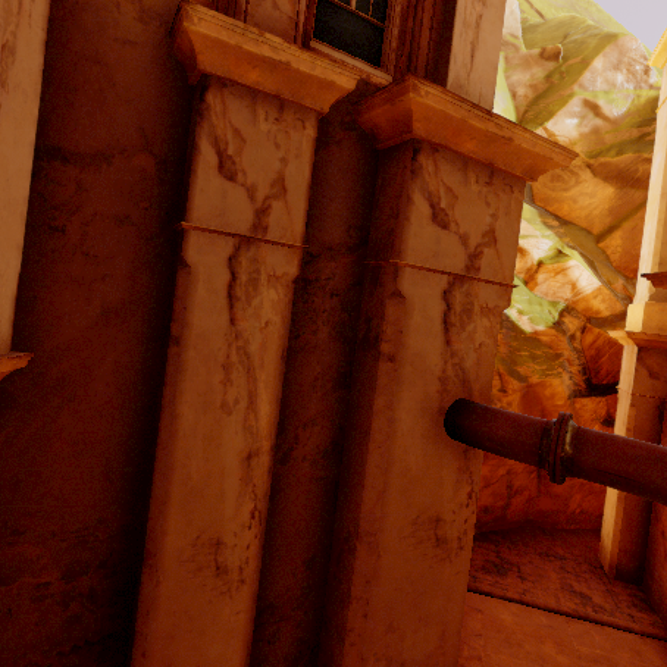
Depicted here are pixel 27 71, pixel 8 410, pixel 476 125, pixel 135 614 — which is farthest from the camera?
pixel 476 125

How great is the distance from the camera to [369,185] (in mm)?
5537

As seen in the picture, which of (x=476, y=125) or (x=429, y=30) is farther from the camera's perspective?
(x=429, y=30)

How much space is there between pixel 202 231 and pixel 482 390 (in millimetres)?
3913

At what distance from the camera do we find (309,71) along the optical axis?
14.2 ft

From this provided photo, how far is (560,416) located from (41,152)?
213 inches

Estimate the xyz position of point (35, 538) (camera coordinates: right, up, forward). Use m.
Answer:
(-2.59, -1.78, 4.19)

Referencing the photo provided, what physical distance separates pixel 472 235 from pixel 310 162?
219cm

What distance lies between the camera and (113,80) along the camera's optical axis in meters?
4.08

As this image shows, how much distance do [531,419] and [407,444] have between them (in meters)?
1.36

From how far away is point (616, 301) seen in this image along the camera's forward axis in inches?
611

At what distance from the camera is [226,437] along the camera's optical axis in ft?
15.0

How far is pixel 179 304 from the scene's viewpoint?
4299 millimetres

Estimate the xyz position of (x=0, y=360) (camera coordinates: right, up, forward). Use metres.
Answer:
(-1.98, -0.15, 2.81)

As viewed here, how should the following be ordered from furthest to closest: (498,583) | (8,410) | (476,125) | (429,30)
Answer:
(498,583) → (429,30) → (476,125) → (8,410)

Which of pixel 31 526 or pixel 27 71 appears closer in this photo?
pixel 27 71

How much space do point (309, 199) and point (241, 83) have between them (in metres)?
1.36

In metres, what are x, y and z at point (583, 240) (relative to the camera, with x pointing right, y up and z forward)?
(9.25, 3.49, 17.18)

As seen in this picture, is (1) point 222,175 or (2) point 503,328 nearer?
(1) point 222,175

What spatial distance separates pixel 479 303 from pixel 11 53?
500 centimetres

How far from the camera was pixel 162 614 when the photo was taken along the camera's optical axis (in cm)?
447

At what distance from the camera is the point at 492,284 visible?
5901 millimetres

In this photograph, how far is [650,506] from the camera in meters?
10.4
